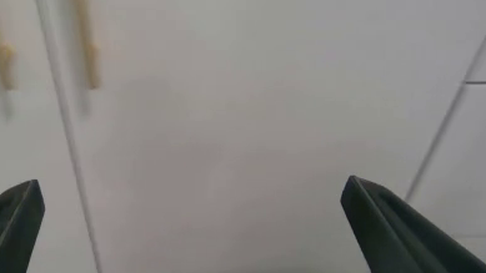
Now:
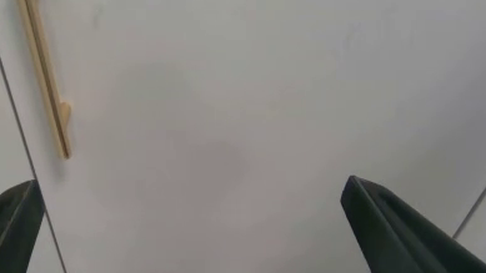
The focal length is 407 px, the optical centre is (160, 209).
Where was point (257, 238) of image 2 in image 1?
[247, 168]
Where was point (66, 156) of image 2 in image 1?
[90, 89]
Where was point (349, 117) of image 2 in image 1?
[315, 53]
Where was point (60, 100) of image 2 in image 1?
[87, 39]
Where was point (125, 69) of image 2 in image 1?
[138, 11]
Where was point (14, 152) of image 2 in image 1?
[48, 87]
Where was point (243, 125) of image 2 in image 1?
[231, 60]
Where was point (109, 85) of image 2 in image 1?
[126, 26]
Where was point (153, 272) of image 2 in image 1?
[159, 203]
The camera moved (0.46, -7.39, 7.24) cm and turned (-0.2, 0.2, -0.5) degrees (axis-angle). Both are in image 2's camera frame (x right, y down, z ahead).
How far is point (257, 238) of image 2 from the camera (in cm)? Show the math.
In image 1: (247, 168)
Lens distortion: small
Corrected for the turn = (247, 168) rotated by (0.2, -0.2, 0.5) degrees = (246, 167)
Parallax in y = 167 - 238 = -71 px
Pixels from centre = 167 - 209 = -42 px
Depth = (focal length * move down - pixels from centre * move ahead) / parallax = (407 * (-7.39) - (-42) * 7.24) / (-71) = (-3007.73 - (-304.08)) / (-71) = -2703.65 / (-71) = 38.1 cm
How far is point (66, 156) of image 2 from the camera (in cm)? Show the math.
In image 1: (90, 89)
Lens distortion: small
Corrected for the turn = (90, 89) rotated by (0.2, -0.2, 0.5) degrees = (90, 87)
Parallax in y = 87 - 156 = -69 px
Pixels from centre = 87 - 209 = -122 px
Depth = (focal length * move down - pixels from centre * move ahead) / parallax = (407 * (-7.39) - (-122) * 7.24) / (-69) = (-3007.73 - (-883.28)) / (-69) = -2124.45 / (-69) = 30.8 cm
